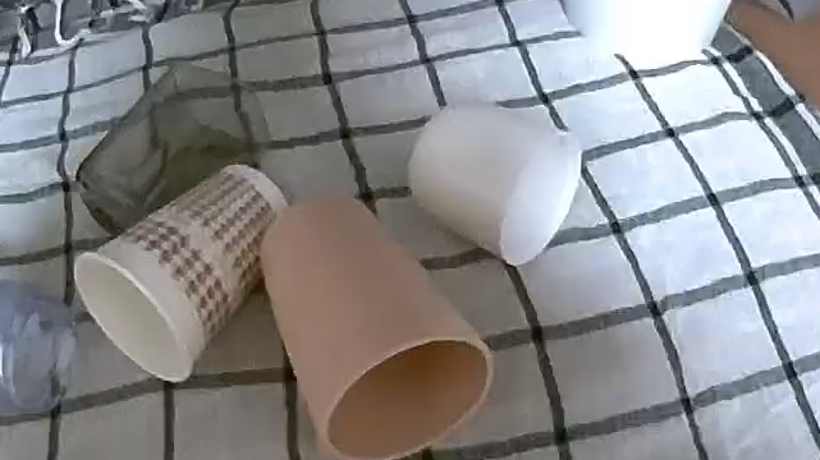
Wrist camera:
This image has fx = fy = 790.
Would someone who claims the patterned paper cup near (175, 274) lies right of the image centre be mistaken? yes
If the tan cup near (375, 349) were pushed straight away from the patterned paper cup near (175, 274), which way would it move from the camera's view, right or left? right
